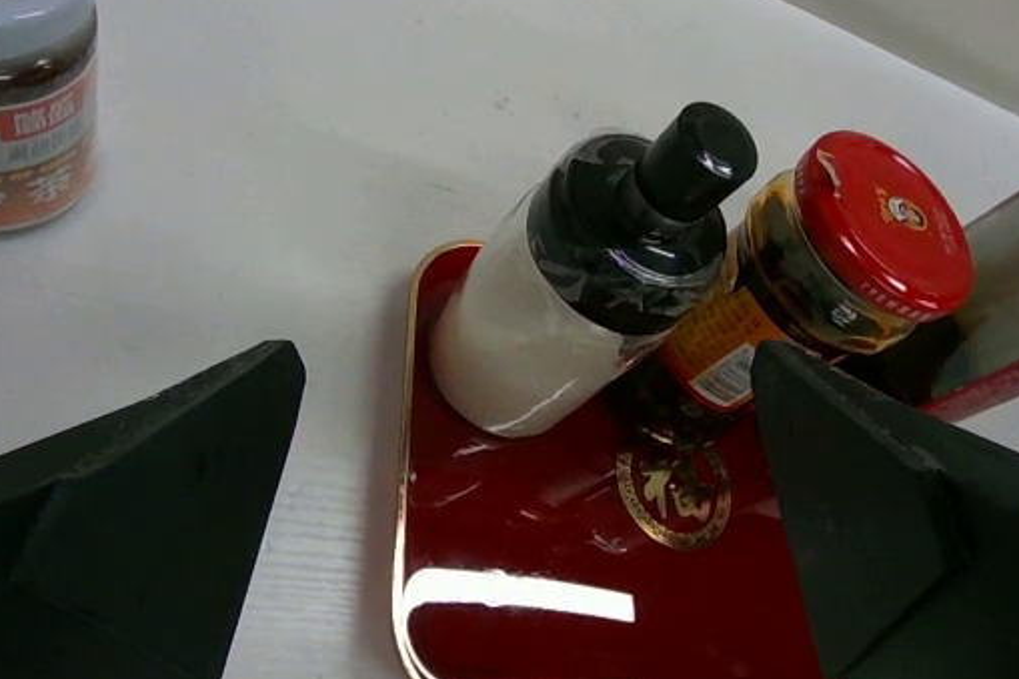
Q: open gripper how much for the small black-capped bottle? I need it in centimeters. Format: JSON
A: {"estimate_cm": 5.8}
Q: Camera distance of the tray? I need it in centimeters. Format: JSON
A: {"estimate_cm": 27.9}
